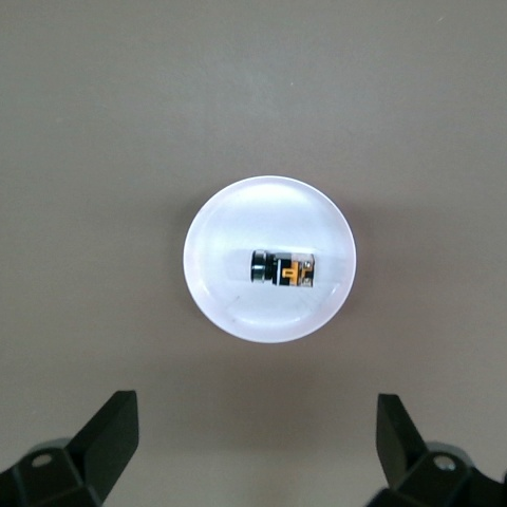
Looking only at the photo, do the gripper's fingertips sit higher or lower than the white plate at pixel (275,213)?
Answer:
lower
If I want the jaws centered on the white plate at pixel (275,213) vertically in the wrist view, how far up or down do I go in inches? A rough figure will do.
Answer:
3 up
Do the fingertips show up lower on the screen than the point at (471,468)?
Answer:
no
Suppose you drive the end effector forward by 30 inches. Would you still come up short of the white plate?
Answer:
no
